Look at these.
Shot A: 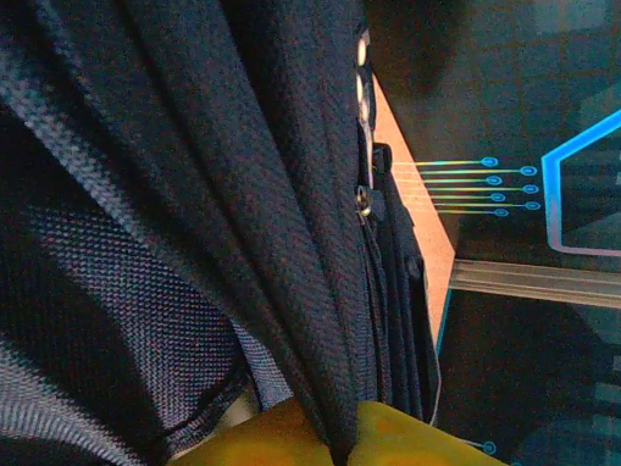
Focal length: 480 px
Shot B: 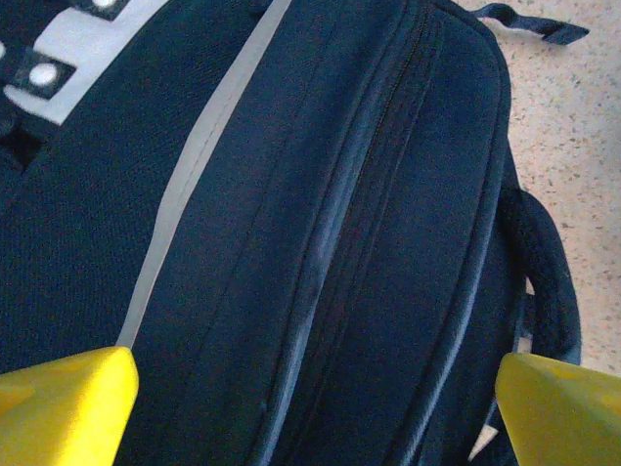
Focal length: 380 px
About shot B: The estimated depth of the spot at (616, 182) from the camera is 23.7 cm.
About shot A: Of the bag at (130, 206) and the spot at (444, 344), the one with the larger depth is the spot at (444, 344).
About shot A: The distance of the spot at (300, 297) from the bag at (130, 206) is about 2.7 cm.
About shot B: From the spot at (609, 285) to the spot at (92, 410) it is 26.5 cm.
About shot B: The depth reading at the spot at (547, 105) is 25.1 cm.
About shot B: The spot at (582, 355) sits 21.3 cm from the camera.
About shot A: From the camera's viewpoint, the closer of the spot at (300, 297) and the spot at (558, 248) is the spot at (300, 297).
